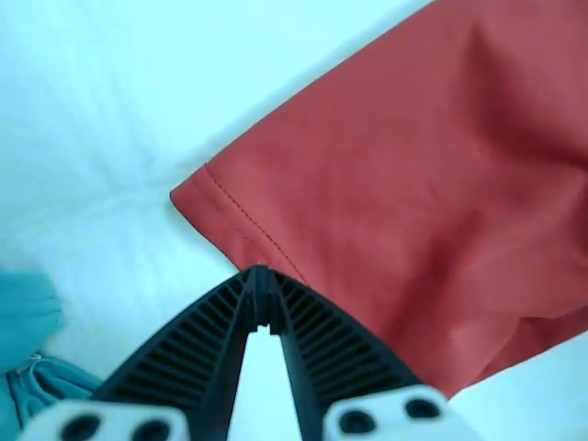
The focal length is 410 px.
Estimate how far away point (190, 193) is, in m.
0.169
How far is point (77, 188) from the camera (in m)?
0.174
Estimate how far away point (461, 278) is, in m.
0.173
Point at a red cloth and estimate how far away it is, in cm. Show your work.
Position in the image: (415, 186)
Edge pixels: (350, 58), (548, 346)
Size in pixels = sqrt((548 - 350)**2 + (346 - 58)**2) = 349 px
Real size ~ 15.1 cm
Depth = focal length * real size / size in pixels = 410 * 15.1 / 349 = 17.7 cm
